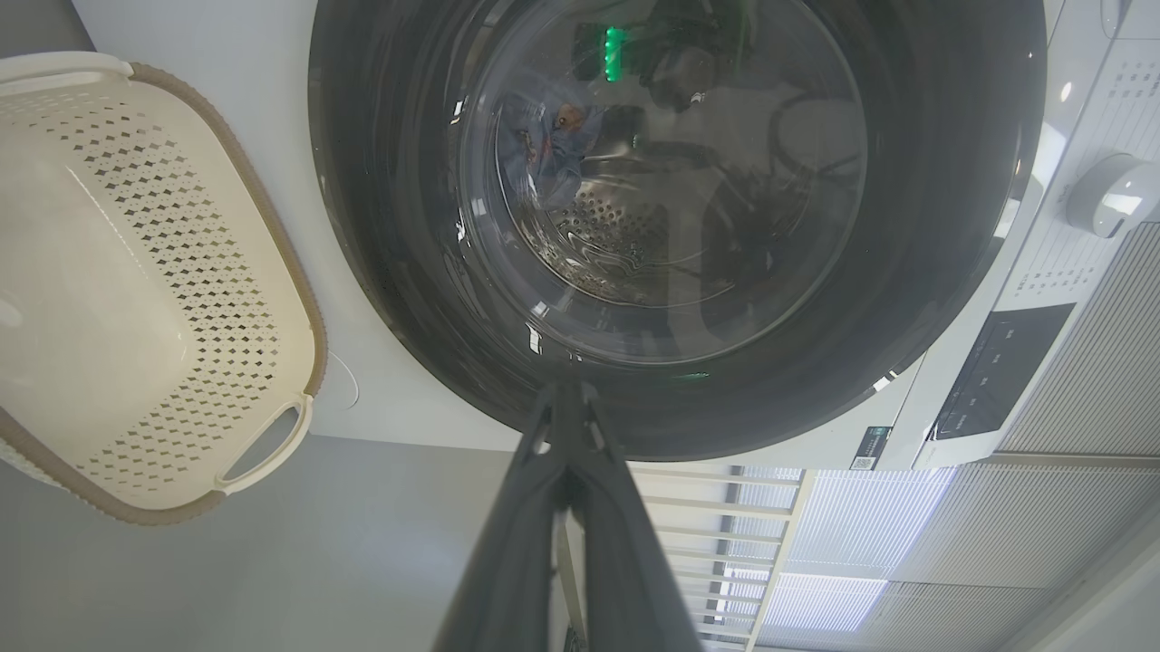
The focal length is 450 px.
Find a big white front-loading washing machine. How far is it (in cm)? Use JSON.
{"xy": [763, 227], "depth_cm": 33.8}
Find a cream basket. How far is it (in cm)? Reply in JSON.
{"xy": [163, 338], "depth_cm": 41.1}
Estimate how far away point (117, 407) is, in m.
0.37
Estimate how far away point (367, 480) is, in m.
0.69
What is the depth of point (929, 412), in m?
0.38
